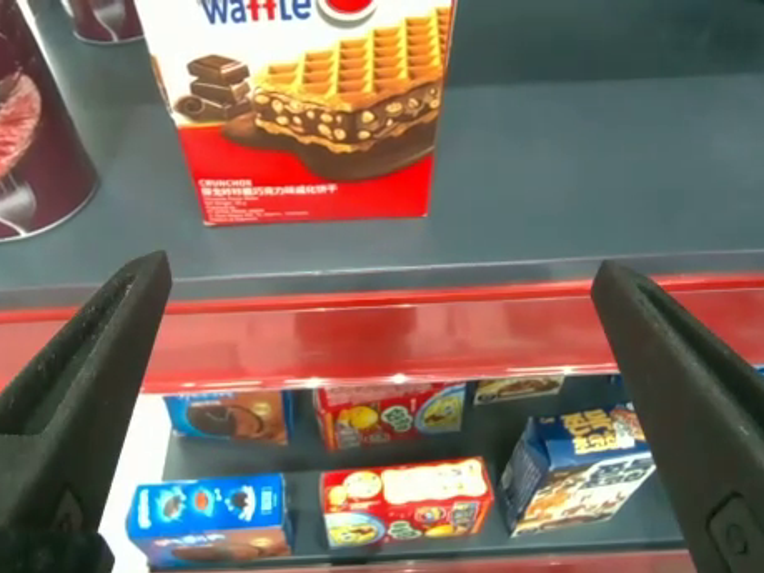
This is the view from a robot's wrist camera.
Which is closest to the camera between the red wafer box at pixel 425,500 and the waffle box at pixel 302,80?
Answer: The waffle box.
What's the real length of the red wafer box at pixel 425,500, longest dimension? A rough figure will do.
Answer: 0.15 meters.
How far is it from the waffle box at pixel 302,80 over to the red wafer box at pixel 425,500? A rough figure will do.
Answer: 0.38 meters.
